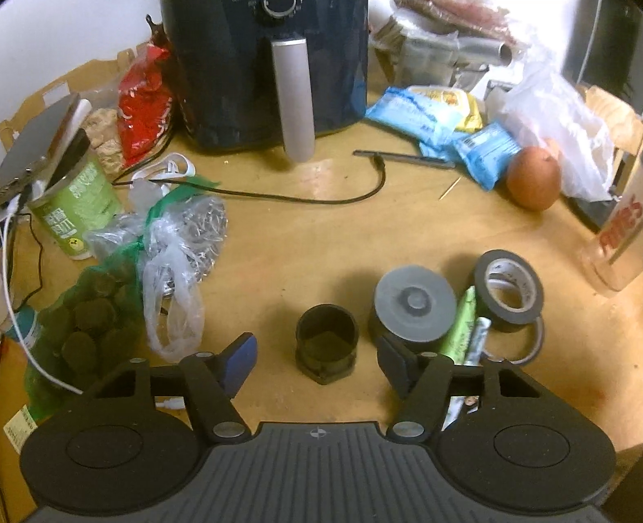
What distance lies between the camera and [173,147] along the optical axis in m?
0.31

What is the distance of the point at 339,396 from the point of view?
0.15 m

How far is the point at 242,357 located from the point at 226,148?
255mm

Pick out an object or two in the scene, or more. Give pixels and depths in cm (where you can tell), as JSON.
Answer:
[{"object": "wooden table", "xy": [300, 251], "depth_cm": 20.8}, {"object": "dark air fryer", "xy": [263, 67], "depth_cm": 20.4}, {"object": "black cable", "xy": [279, 198]}, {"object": "green snack packet", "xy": [459, 325], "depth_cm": 14.5}, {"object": "small black cylindrical cup", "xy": [326, 345], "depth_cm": 15.9}, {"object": "grey-lidded round tin", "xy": [414, 312], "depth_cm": 14.8}]

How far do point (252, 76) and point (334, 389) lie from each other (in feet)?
0.89

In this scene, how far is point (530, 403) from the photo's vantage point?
0.05 metres

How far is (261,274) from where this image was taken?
19.7 centimetres

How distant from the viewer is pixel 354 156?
27.4 cm

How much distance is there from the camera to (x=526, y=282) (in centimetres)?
16.8

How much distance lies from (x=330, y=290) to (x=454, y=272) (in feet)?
0.33

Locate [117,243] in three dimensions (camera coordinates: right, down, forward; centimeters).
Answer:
(-17.3, -1.5, 18.3)

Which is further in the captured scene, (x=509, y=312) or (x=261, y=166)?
(x=261, y=166)

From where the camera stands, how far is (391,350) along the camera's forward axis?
0.11 metres

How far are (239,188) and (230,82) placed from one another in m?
0.11

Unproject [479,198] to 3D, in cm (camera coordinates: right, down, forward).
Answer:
(16.3, -6.5, 23.9)

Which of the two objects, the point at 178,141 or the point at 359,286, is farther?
the point at 178,141

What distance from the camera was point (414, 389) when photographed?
0.07 meters
